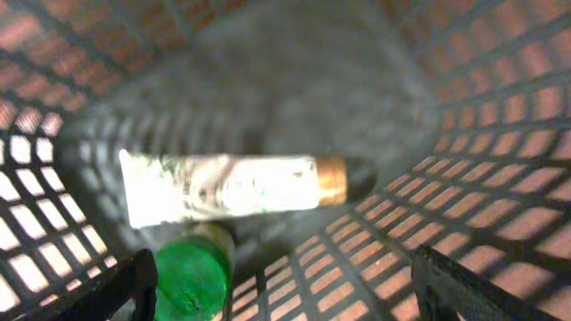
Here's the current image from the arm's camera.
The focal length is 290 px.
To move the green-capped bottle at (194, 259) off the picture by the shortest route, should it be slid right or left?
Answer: left
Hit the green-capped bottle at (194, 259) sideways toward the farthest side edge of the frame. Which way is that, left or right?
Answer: right
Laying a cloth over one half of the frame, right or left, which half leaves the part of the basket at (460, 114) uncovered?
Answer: left
